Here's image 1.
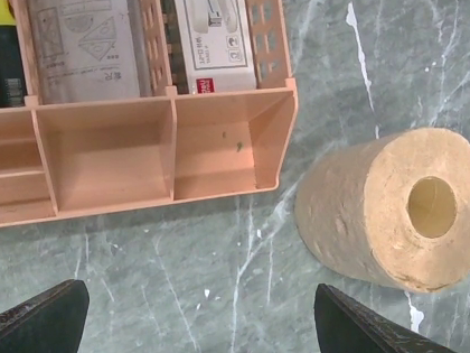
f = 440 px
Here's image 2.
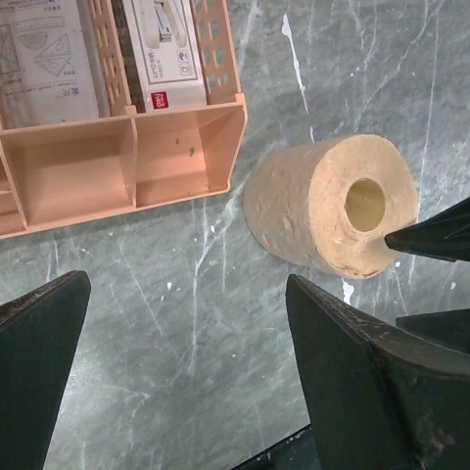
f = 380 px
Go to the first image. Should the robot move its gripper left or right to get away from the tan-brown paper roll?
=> left
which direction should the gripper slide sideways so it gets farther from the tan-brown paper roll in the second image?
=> left
